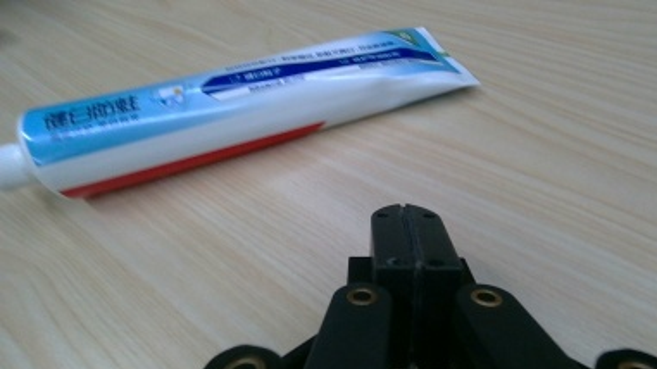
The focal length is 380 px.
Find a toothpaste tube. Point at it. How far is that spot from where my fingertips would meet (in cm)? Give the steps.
Where the fingertips would meet: at (394, 228), depth ≈ 11.2 cm
Toothpaste tube: at (102, 142), depth ≈ 14.1 cm
Ahead = object depth − fingertip depth = 14.1 − 11.2 = 2.9 cm
Right of the fingertips ≈ -10.8 cm
Down from the fingertips ≈ -3.1 cm
Straight-line distance = √(ahead² + right² + down²) = √(2.9² + (-10.8)² + (-3.1)²) = 11.6 cm
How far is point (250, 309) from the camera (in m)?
0.131
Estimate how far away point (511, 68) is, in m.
0.191
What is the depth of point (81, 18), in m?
0.250
